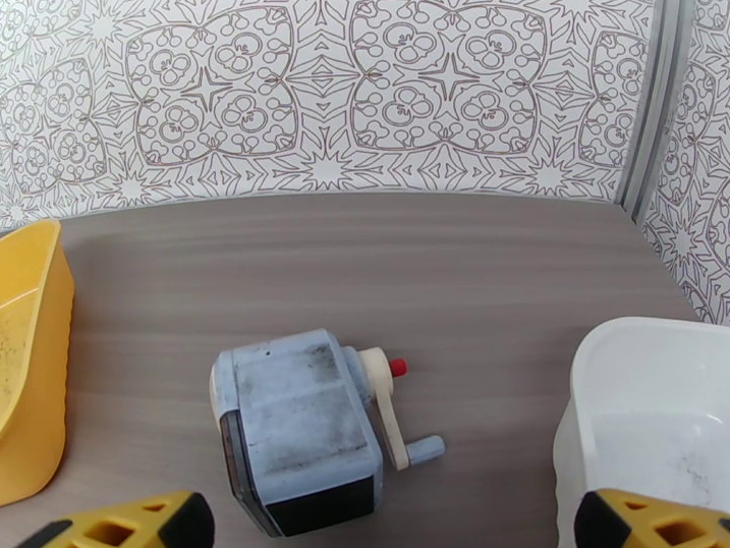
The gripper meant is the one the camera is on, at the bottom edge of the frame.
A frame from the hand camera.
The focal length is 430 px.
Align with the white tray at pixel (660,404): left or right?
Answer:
right
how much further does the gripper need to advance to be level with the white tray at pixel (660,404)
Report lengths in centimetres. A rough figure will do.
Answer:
11 cm
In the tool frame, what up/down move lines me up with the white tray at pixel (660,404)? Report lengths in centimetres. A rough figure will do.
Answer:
down: 6 cm
